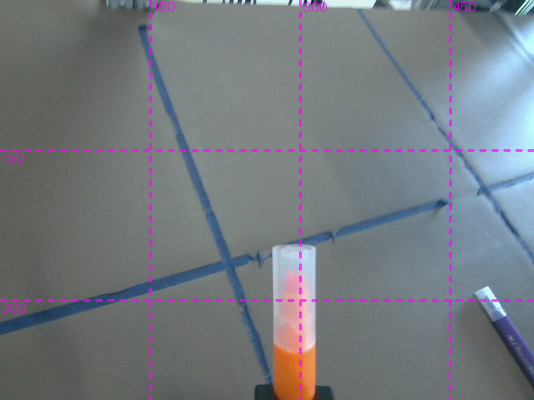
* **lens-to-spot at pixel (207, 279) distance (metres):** 0.361
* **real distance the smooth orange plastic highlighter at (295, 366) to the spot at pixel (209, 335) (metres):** 0.215
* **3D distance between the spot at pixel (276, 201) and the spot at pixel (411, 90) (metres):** 0.356
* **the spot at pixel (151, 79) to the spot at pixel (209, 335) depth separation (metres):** 0.144
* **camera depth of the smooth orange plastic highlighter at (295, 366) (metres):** 0.135
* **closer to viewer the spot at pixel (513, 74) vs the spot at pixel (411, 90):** spot at pixel (411, 90)
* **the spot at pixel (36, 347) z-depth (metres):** 0.292
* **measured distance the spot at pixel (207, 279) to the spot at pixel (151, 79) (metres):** 0.266
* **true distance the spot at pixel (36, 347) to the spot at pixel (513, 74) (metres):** 0.912
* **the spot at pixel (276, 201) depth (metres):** 0.434
